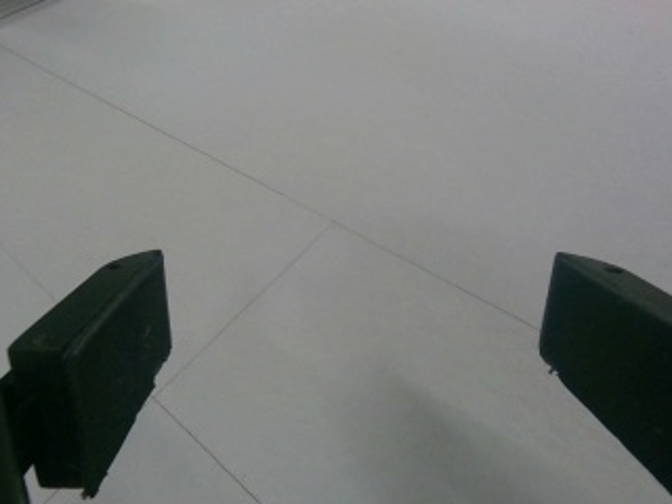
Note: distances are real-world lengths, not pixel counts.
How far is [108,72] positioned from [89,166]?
0.09 metres

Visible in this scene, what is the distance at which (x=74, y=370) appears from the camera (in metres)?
0.06

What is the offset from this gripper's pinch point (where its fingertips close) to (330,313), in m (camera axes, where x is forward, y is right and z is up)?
(0.044, -0.005, -0.013)

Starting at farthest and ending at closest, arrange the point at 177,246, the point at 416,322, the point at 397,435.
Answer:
1. the point at 177,246
2. the point at 416,322
3. the point at 397,435

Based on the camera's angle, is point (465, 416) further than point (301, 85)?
No

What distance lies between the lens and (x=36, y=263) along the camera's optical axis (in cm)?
17.7

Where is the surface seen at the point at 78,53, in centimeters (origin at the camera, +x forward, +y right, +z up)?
(29.0, -17.0, 13.1)

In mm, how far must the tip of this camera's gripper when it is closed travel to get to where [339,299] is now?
48

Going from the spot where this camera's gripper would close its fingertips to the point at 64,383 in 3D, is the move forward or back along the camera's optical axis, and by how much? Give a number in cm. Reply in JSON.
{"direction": "back", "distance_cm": 5.3}

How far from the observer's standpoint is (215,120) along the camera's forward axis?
23.3cm

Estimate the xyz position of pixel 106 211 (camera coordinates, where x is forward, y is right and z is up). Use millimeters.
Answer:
(195, -101, 18)

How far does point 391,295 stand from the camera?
0.525ft

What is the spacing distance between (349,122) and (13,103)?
19.9 centimetres

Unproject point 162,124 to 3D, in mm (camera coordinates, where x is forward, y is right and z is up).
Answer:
(234, -91, 67)

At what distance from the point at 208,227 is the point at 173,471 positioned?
0.09 m

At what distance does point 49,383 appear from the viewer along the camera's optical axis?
6.0 centimetres

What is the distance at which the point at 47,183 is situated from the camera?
209mm

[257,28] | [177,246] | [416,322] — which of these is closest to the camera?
[416,322]

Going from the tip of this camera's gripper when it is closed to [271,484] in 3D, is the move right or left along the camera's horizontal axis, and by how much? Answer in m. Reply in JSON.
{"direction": "left", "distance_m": 0.020}

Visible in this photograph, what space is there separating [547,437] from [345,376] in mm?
58

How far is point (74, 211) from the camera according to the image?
0.643 ft

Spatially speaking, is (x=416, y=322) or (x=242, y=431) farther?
(x=416, y=322)

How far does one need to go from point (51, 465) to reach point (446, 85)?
0.24 m

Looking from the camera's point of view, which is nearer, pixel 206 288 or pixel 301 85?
pixel 206 288

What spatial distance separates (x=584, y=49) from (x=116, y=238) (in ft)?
0.86

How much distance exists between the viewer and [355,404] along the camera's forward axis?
0.14m

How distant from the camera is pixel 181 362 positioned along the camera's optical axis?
0.15 meters
